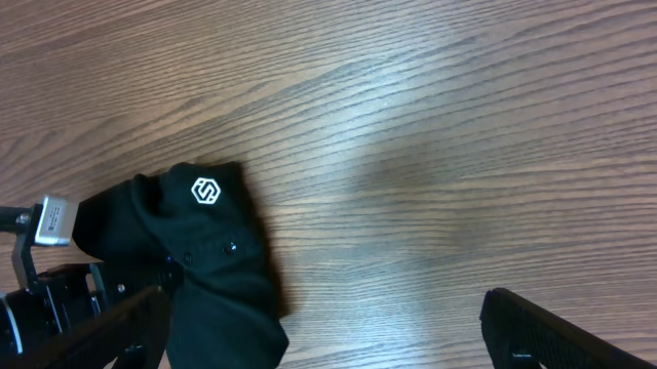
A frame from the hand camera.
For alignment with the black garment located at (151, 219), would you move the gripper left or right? left
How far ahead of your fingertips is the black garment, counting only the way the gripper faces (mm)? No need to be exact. 189 mm
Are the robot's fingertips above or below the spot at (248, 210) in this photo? below
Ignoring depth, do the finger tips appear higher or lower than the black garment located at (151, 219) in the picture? lower
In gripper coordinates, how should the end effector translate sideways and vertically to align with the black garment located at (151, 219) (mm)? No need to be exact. 161 mm left, then 86 mm down
